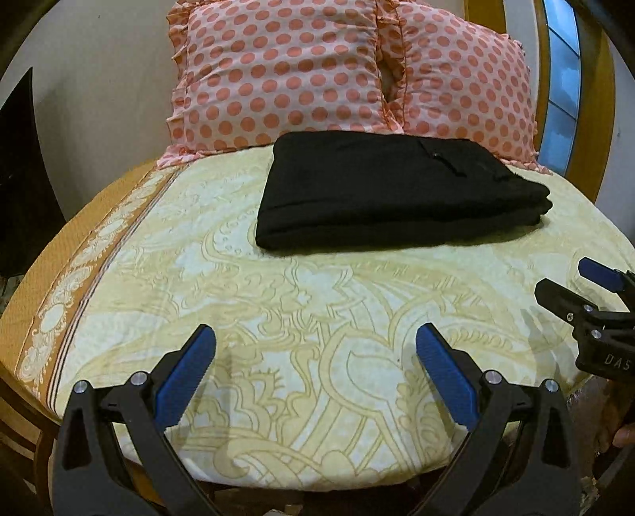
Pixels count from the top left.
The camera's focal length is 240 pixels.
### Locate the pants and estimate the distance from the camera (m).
[388, 195], 0.16 m

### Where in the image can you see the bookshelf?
There isn't a bookshelf in this view.

